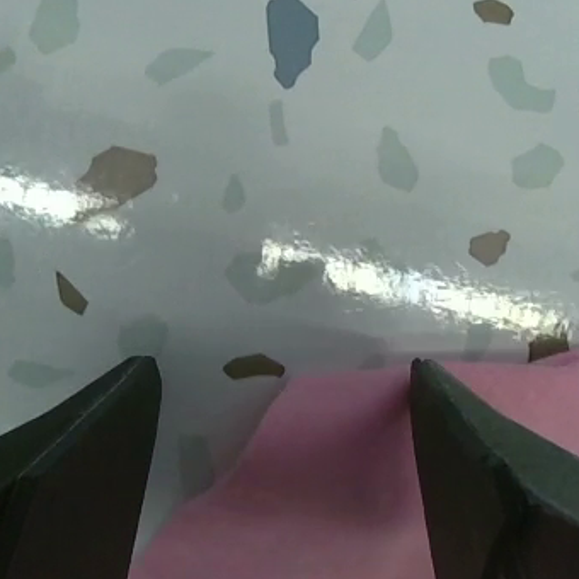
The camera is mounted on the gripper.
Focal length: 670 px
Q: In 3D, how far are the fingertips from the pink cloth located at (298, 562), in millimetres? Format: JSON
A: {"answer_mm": 49}
